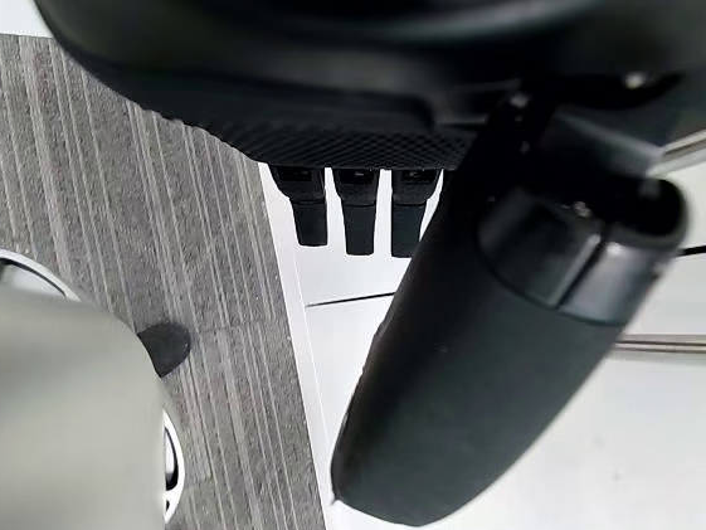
Q1. Can you tell me which is farther away, the spot at pixel (470, 438) or the spot at pixel (536, 505)?
A1. The spot at pixel (536, 505)

Q2. What distance is the spot at pixel (115, 106) from the camera at?
A2. 60.4 cm

Q3. What distance is the spot at pixel (1, 27) from the camera at?
A3. 52.4 cm

Q4. What's the z-distance of the spot at pixel (205, 202) from the camera?
A4. 64.6 cm

Q5. What's the z-distance of the spot at pixel (297, 432) from the camera?
A5. 65.2 cm

